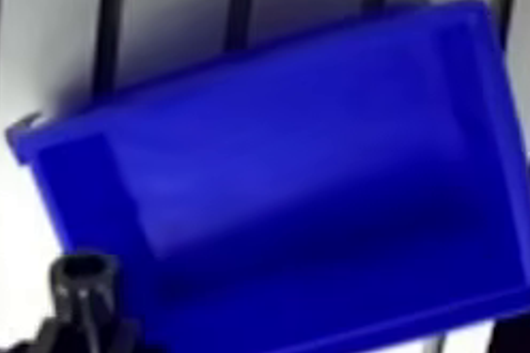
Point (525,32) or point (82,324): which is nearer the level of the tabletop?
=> point (525,32)
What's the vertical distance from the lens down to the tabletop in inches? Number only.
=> 12.5
